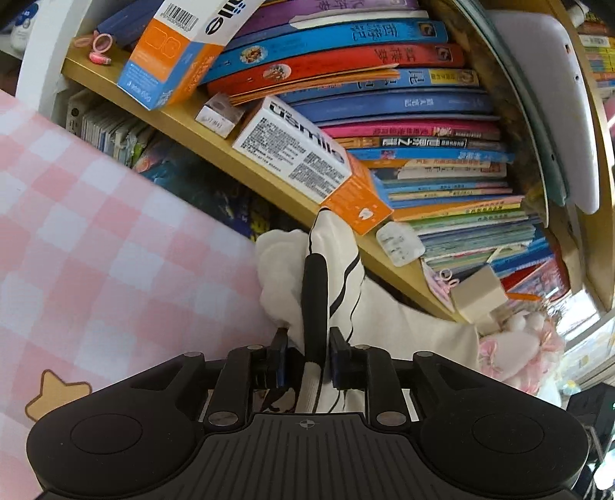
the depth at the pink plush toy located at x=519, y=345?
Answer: ~34.6 cm
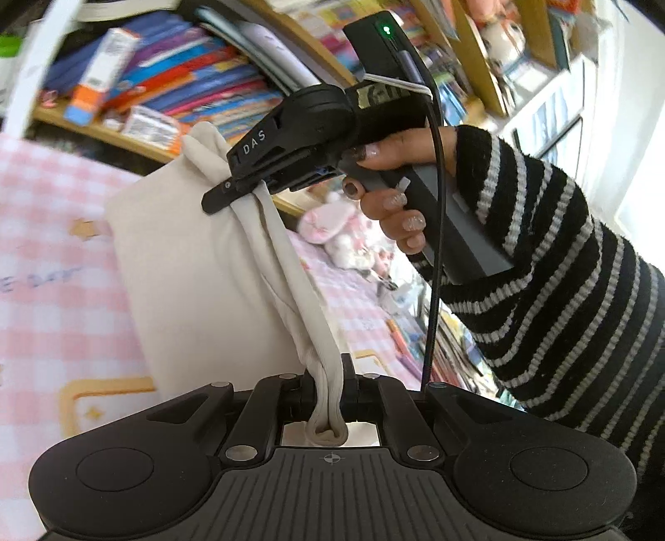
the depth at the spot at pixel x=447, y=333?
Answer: ~73.3 cm
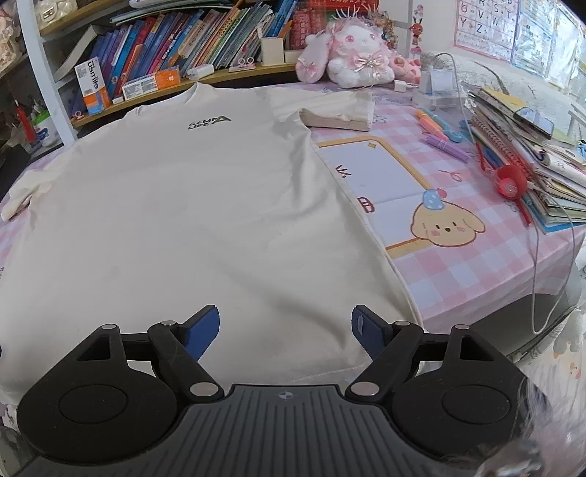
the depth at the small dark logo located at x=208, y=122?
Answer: ~43.6 cm
